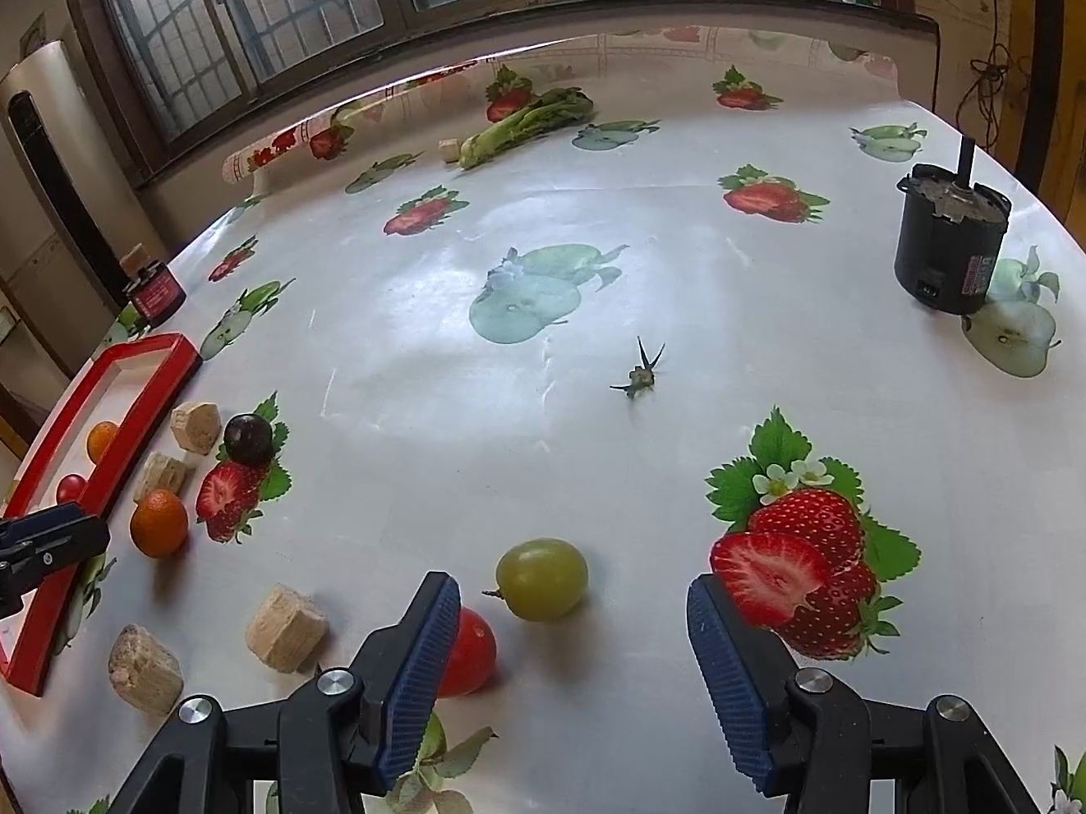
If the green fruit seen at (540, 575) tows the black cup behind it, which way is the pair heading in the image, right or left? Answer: Left.
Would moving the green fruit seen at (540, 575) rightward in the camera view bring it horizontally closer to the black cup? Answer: Yes.
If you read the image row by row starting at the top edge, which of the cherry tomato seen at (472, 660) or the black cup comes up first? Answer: The black cup.
